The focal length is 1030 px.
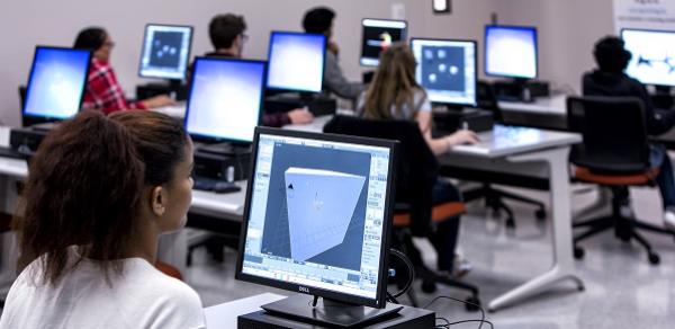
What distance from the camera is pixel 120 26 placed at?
23.9 feet

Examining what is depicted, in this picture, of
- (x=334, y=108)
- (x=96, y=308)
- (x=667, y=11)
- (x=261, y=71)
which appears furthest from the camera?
(x=667, y=11)

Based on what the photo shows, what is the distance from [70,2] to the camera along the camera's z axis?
22.6 ft

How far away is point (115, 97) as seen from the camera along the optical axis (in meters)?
5.37

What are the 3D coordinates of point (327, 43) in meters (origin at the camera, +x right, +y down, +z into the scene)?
(-0.07, -0.84, 7.18)

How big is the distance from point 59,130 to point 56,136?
0.07 ft

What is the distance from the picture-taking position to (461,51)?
5520 mm

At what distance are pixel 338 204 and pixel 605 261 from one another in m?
3.72

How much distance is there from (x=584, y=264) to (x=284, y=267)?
361 centimetres

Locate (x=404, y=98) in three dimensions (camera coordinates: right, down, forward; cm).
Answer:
(29, -29, 454)

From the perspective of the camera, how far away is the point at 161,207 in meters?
1.75

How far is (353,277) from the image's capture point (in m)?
2.15

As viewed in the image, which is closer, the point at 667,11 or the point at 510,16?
the point at 667,11

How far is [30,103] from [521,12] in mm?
6071

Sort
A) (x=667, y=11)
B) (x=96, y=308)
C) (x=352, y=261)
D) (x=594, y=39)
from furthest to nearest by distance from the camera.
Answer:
(x=594, y=39) > (x=667, y=11) > (x=352, y=261) > (x=96, y=308)

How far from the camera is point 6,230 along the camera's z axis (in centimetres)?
466

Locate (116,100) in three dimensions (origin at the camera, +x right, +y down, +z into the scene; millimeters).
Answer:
(-1149, -330, 5371)

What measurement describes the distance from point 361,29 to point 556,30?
7.27 ft

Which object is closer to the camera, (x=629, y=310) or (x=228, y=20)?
(x=629, y=310)

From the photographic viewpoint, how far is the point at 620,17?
791cm

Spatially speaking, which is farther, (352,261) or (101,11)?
(101,11)

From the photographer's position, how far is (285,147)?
7.40ft

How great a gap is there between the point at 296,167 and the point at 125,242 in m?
0.64
